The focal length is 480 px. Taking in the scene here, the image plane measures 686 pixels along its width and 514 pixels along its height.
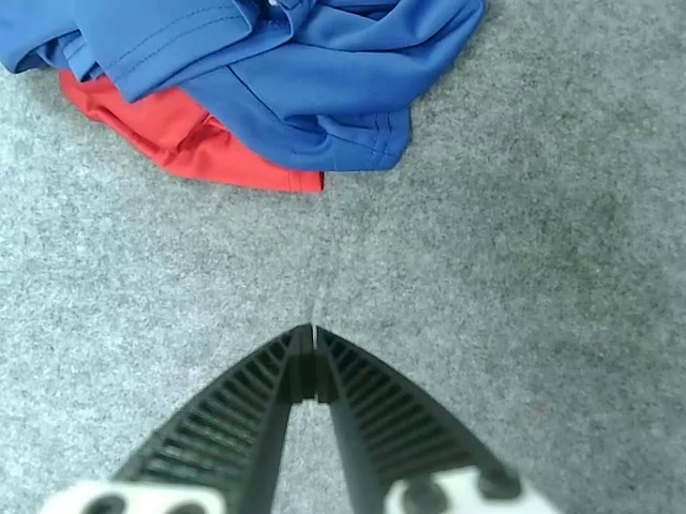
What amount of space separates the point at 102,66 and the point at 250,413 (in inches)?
7.20

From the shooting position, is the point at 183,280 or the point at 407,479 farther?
the point at 183,280

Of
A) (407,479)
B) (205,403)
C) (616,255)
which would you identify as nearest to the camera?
(407,479)

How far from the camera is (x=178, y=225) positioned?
26.9 centimetres

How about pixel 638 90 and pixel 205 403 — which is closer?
pixel 205 403

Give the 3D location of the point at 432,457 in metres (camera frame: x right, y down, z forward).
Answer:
(0.016, 0.035, 0.085)

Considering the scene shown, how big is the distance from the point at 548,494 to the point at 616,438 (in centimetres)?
4.5

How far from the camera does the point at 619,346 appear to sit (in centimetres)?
24.8

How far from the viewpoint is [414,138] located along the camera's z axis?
10.26 inches

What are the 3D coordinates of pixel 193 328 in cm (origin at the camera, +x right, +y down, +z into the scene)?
(-8.1, 3.8, 26.6)

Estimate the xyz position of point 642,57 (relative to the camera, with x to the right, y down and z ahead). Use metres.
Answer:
(0.158, -0.105, 0.254)

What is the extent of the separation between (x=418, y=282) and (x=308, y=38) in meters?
0.13

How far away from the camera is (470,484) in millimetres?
77

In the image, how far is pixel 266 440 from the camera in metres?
0.09

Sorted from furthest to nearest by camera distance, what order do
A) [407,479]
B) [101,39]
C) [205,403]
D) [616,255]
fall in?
[616,255]
[101,39]
[205,403]
[407,479]

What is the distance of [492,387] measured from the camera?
0.25m

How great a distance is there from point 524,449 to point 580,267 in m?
0.10

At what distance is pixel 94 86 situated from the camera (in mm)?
255

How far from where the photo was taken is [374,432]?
0.09m

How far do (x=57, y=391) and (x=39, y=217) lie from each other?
9.8cm

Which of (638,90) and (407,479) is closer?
(407,479)

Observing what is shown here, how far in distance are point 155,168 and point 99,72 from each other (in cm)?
6.0

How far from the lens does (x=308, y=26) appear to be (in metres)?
0.21
